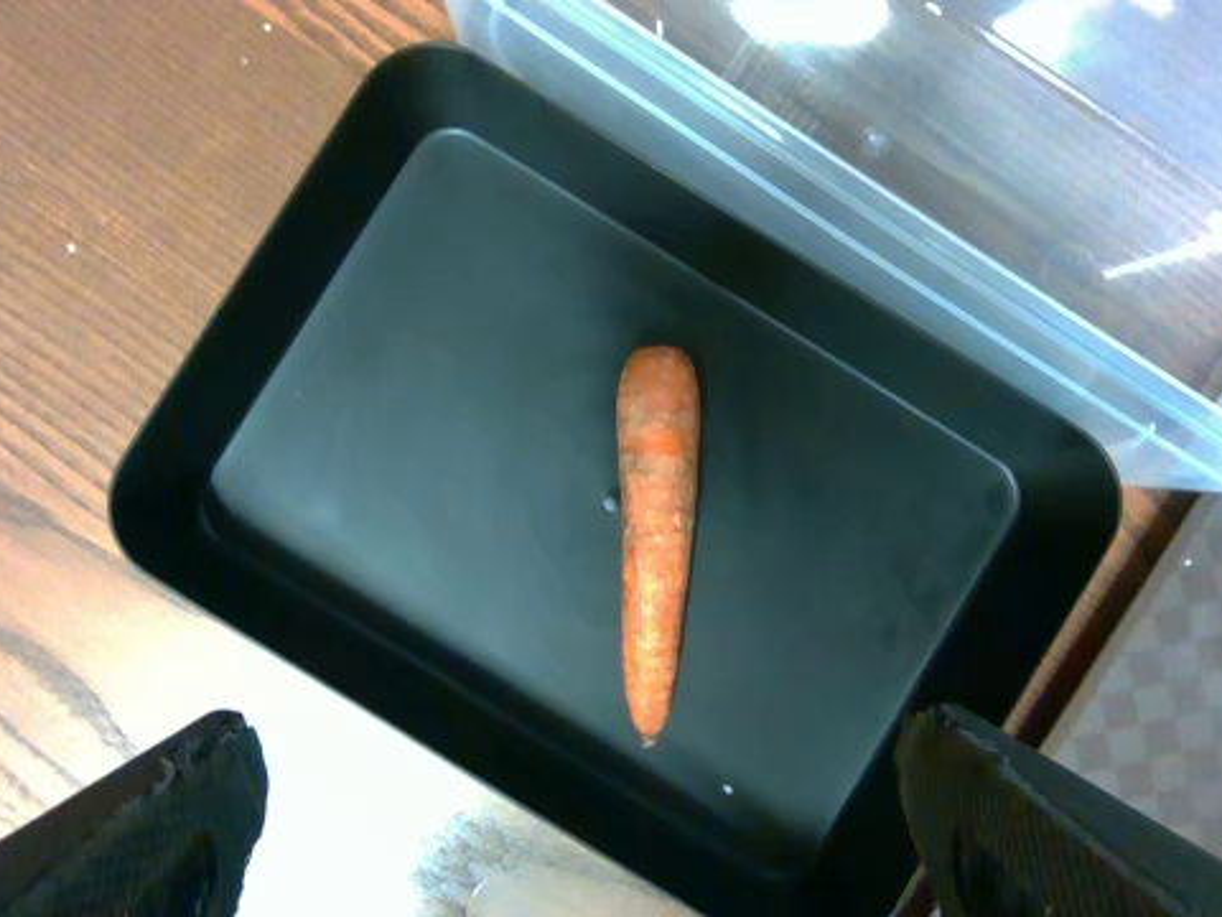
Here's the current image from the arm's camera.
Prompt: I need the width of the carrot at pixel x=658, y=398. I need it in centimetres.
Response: 2.1 cm

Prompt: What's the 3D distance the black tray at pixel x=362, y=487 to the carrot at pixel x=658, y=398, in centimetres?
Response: 10.6 cm

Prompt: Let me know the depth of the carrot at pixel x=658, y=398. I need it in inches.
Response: 10.3 in

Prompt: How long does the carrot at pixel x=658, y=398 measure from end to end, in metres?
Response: 0.128 m

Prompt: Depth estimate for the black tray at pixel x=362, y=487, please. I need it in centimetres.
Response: 28.5 cm

